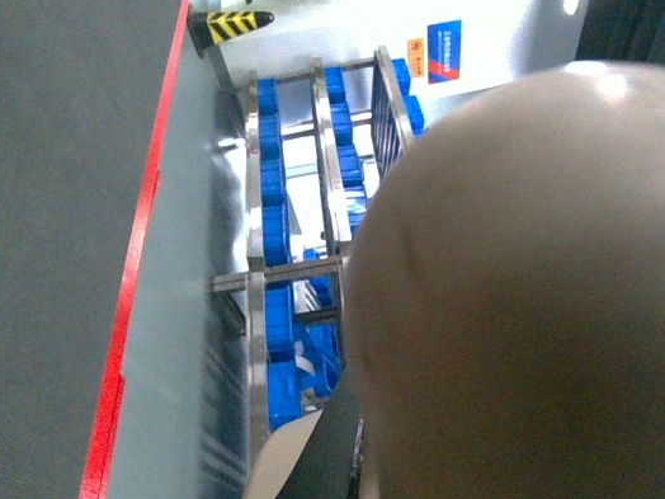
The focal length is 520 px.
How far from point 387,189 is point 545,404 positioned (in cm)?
3.3

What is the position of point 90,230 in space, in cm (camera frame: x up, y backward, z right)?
(1.5, -42.7, -19.6)

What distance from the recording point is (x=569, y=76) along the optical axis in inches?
2.40

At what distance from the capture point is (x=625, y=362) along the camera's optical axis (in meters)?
0.048

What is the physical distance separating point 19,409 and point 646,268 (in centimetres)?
35.1

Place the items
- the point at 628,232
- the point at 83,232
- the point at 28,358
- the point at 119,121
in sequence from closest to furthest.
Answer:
the point at 628,232 → the point at 28,358 → the point at 83,232 → the point at 119,121

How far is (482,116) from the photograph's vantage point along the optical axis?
2.42 inches

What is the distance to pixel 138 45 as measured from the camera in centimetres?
62.5

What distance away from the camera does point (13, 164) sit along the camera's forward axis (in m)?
0.352

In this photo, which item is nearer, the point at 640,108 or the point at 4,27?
the point at 640,108

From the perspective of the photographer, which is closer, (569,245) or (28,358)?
(569,245)

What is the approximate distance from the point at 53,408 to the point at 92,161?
216 mm

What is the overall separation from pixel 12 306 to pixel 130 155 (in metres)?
0.251

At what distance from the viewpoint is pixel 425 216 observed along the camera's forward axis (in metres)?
0.059

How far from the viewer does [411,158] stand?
6.6 centimetres

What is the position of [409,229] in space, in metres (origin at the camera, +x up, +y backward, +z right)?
(0.002, -0.061, 0.009)

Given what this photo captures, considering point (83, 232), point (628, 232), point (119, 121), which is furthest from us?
point (119, 121)

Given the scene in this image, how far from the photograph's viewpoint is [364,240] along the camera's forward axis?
0.068 metres

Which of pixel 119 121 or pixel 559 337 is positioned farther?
pixel 119 121

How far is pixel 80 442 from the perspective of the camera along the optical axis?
1.165 feet

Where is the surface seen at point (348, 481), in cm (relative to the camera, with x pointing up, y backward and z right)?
(-3.3, -7.1, 0.2)

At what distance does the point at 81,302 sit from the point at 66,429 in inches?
3.69
